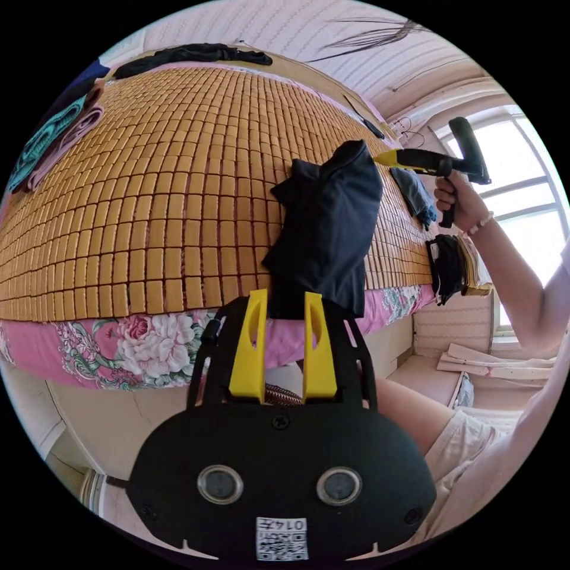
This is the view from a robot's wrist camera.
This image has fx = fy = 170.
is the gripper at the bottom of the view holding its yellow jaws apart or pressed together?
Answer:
its yellow jaws are apart, with a gap between them.
Camera distance of the spot at pixel 160,186?
Answer:
8.4 in
Give me the range from the camera to the spot at pixel 148,265.
Answer:
8.1 in
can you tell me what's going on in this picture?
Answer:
someone in a bedroom is using hand-held grippers with yellow tips to handle a piece of black clothing on a bed. the bed is covered with a tan tiled mat over pink flowery bedding, and more clothes lie around its edges. bright light comes in from a window on the right.
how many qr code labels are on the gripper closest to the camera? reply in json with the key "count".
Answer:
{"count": 1}
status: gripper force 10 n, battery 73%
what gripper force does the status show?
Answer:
the gripper force is 10 n.
From where the camera stands, is the grey-blue garment located at 416,193 or the bamboo mat located at 148,208 closer?
Answer:
the bamboo mat
How far from the spot at pixel 160,186 is the bamboo mat located at 148,208?
Answer:
1.9 in
